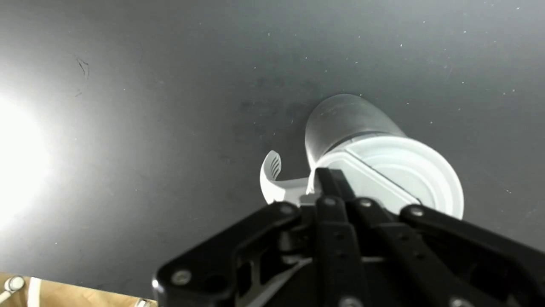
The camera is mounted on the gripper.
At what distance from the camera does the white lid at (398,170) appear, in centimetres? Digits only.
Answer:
16.8
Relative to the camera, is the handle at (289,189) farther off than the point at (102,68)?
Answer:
No.
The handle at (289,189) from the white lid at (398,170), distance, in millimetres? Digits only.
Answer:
66
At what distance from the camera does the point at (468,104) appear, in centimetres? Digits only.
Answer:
38.0
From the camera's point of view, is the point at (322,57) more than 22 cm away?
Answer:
Yes.
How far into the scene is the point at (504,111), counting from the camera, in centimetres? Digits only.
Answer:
37.8
